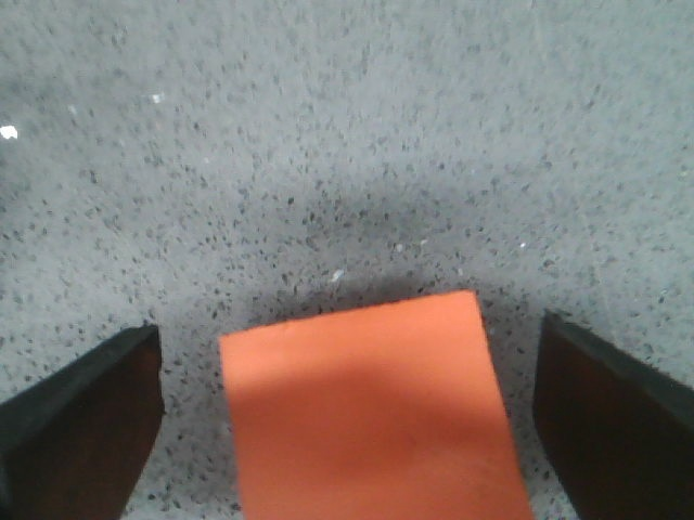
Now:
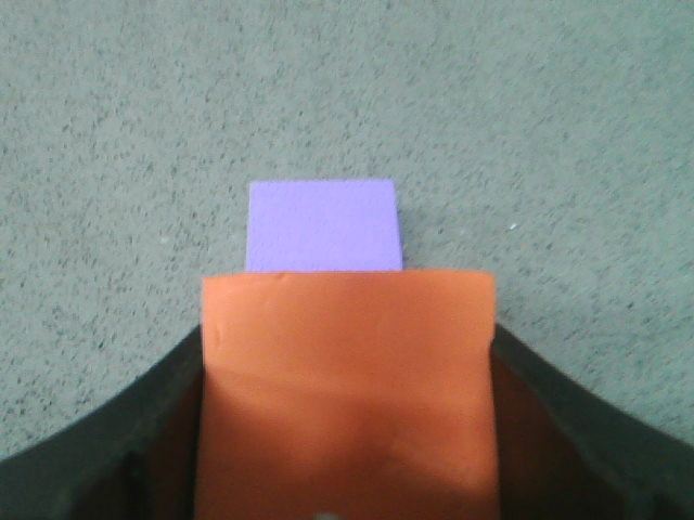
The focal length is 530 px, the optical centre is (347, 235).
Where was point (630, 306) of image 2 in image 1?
[294, 201]
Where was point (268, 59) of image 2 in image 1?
out of view
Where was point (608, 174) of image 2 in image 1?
[301, 22]
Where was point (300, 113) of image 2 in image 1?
out of view
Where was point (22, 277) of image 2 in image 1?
out of view
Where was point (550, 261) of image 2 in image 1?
[194, 145]
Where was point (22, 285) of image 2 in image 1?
out of view
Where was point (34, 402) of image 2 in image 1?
out of view
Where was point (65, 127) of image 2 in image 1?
out of view
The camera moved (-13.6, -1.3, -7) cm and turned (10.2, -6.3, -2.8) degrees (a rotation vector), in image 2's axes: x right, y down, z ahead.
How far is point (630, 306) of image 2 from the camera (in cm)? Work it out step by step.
Match in image 1: (294, 201)
Lens distortion: small
Corrected for the turn = (294, 201) rotated by (-10.2, 6.3, 2.8) degrees = (352, 295)
Shift in x = 352 - 630 = -278 px
Pixels from centre = 352 - 347 = 5 px
Depth = (focal length × move right - pixels from centre × move ahead) / shift = (530 × (-13.6) - 5 × (-7)) / (-278) = (-7208 - (-35)) / (-278) = -7173 / (-278) = 25.8 cm
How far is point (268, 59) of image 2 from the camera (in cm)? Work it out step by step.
Match in image 1: out of view, so can't triangulate
Estimated depth ≈ 33.7 cm
